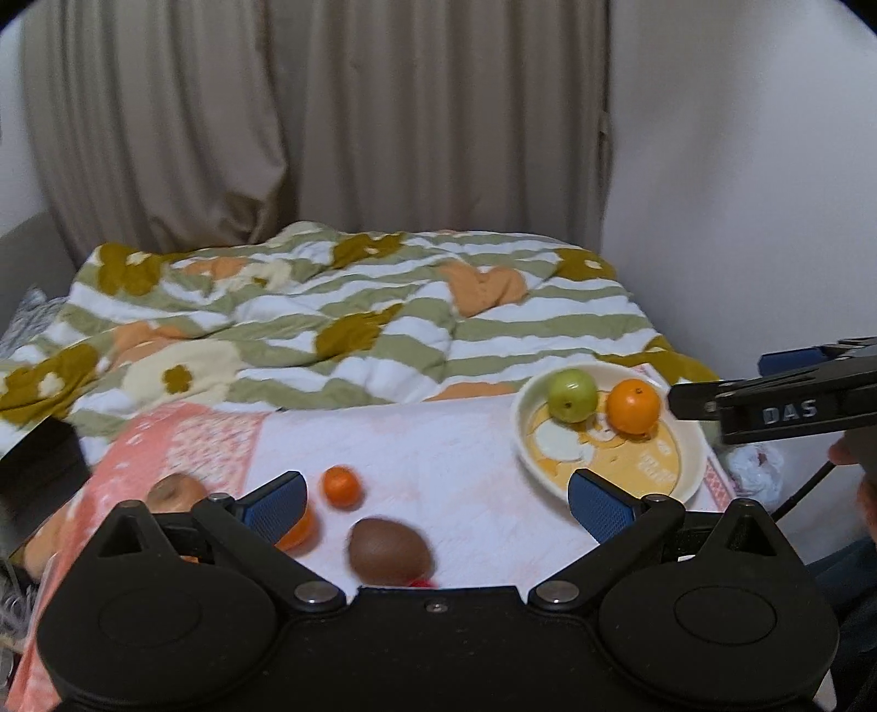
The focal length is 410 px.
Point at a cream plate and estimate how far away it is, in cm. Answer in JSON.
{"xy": [527, 438], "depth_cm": 37.9}
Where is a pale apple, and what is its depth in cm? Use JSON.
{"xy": [172, 493], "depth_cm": 26.9}
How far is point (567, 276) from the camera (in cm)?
104.9
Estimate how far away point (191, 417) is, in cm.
42.2
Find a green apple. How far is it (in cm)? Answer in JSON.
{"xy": [572, 394], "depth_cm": 37.9}
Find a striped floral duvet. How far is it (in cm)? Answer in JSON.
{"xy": [351, 306], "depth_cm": 92.8}
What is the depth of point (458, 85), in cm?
108.2
